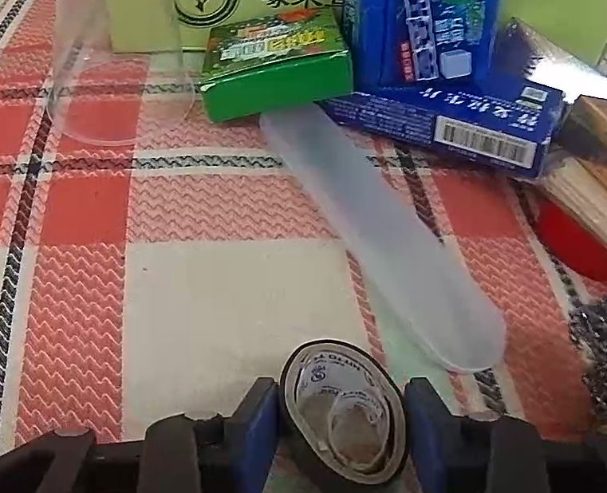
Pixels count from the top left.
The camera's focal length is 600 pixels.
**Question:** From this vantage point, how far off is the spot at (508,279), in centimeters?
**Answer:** Maybe 21.0 cm.

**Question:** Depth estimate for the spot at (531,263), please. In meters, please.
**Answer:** Depth: 0.217 m.

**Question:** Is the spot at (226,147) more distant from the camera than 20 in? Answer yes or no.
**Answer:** No

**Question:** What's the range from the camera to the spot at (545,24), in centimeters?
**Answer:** Around 28.5 cm.

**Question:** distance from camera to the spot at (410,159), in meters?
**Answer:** 0.247 m.

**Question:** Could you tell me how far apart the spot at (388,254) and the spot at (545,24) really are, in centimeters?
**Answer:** About 17.5 cm apart.

